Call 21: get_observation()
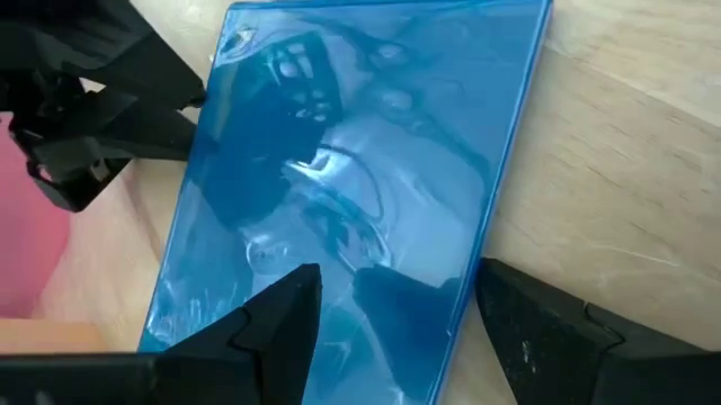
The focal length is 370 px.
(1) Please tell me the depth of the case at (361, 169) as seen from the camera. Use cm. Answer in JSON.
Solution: {"result_cm": 12.6}
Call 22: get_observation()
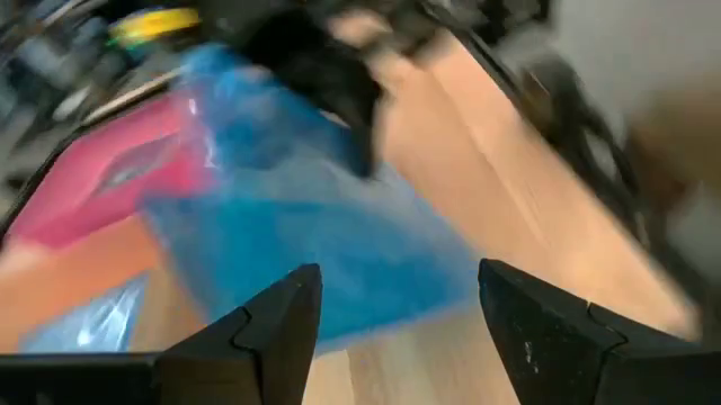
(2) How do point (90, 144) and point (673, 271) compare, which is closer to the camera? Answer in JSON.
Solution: {"result": "point (673, 271)"}
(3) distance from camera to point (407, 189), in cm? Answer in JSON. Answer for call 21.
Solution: {"result_cm": 11.6}
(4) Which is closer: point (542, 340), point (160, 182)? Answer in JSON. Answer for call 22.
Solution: {"result": "point (542, 340)"}
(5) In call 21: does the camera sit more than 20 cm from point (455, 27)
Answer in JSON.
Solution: {"result": false}
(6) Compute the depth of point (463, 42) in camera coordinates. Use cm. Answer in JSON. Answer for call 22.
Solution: {"result_cm": 38.7}
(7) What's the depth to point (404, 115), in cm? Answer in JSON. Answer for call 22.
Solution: {"result_cm": 35.1}
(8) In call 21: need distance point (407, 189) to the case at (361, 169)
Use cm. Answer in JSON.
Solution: {"result_cm": 2.0}
